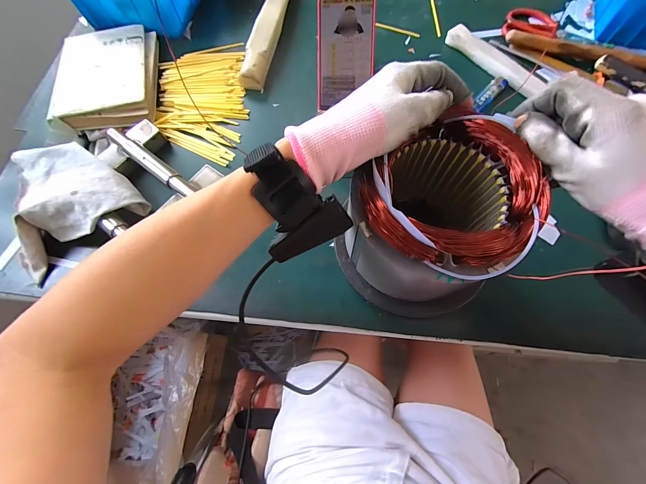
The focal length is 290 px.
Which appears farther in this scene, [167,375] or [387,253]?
[167,375]

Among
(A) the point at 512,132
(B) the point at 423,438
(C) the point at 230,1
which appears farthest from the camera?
(C) the point at 230,1

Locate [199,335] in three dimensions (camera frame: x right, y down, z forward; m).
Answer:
(-0.283, 0.215, 0.661)

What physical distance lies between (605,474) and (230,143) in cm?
131.4

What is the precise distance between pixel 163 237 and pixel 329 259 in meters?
0.229

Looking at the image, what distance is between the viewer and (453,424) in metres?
0.442

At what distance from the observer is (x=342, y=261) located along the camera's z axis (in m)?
0.371

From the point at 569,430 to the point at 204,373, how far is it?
1119 millimetres

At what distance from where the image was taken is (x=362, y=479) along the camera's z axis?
36.7 centimetres

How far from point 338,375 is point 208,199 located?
1.329 feet

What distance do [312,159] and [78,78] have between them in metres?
0.520

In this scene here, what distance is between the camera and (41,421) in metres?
0.142

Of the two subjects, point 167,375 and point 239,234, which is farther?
point 167,375

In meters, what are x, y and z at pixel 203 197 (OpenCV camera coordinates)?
(-0.075, -0.028, 0.183)

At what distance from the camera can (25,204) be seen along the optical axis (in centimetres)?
35.6

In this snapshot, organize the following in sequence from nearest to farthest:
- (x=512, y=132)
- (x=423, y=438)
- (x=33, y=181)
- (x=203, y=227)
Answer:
(x=203, y=227), (x=512, y=132), (x=33, y=181), (x=423, y=438)

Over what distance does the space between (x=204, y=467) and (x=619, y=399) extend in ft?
3.665

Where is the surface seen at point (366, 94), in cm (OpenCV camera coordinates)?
(3.1, -10.5, 20.6)

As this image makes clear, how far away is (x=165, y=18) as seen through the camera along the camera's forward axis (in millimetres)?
510

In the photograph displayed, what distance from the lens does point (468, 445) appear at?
43.0cm

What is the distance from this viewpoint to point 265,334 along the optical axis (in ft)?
3.388

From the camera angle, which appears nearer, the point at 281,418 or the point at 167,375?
the point at 281,418

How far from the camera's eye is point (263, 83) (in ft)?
1.601
